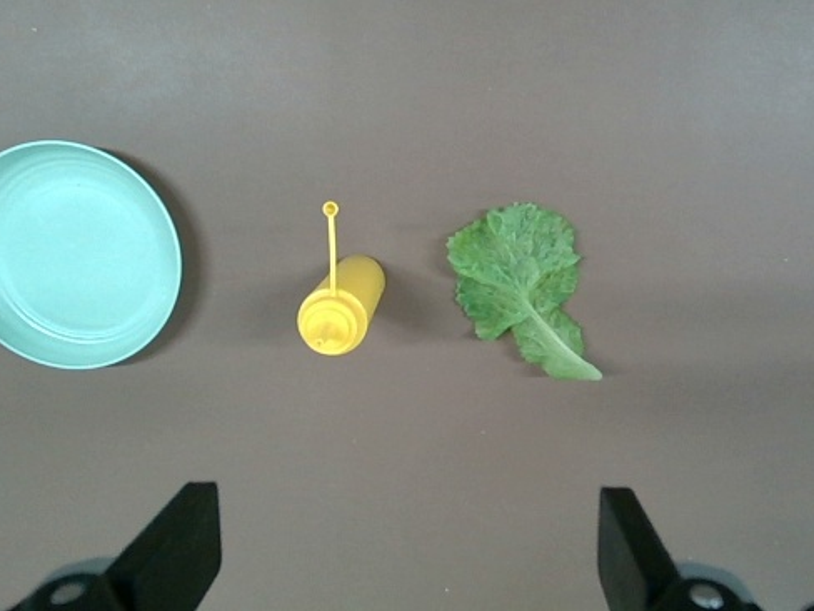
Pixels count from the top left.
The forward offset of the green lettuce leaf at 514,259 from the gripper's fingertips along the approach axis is 39.6 centimeters.
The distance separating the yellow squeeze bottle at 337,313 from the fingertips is 27.2 centimeters.
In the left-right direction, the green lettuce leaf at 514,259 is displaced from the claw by 6.3 centimeters to the right.
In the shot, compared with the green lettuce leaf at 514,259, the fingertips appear lower.
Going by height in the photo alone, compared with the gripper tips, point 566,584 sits lower.
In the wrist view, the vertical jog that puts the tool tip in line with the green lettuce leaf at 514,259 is 2.0 centimeters up.
